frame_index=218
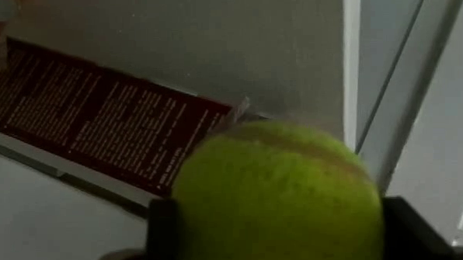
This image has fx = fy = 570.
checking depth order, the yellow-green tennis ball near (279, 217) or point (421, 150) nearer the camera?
yellow-green tennis ball near (279, 217)

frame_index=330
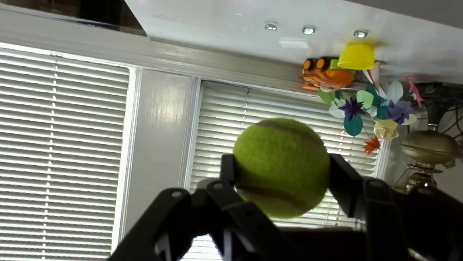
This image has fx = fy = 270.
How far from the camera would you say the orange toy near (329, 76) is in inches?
22.9

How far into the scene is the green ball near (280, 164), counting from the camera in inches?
5.5

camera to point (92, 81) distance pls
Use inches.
27.0

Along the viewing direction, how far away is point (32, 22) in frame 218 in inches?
16.4

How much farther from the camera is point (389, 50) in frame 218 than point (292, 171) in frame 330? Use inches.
13.9

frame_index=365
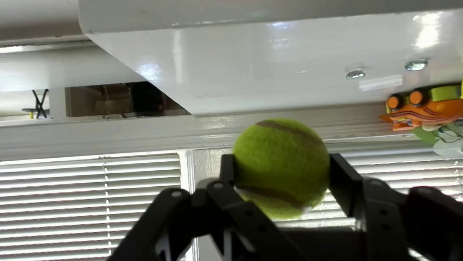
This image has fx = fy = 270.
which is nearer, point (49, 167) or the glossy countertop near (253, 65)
glossy countertop near (253, 65)

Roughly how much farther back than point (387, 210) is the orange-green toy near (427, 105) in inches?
13.3

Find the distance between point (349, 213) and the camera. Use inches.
5.4

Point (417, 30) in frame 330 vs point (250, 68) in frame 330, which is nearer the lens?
point (417, 30) in frame 330

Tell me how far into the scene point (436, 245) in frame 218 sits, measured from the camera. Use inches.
5.4

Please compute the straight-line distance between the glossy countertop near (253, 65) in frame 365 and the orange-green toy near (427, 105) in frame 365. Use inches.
13.8

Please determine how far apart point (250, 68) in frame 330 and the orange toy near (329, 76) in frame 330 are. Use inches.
8.7

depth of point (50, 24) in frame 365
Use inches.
22.3

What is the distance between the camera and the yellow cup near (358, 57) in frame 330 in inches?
17.4

